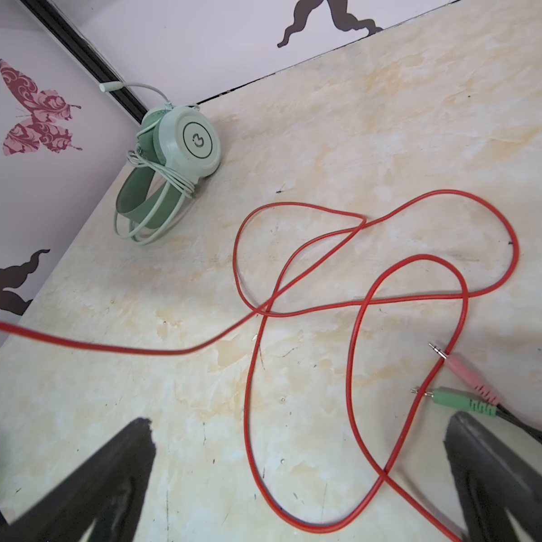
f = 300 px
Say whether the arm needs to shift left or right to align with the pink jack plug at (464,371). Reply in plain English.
Right.
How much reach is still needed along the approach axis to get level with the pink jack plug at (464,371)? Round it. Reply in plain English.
8 centimetres along the approach axis.
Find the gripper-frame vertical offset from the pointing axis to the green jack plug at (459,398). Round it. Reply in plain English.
Go 7 centimetres down.
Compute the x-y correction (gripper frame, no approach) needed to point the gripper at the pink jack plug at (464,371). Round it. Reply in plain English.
You'd move 11 centimetres right and 6 centimetres down.
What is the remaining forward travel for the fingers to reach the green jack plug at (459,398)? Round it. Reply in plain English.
7 centimetres more.
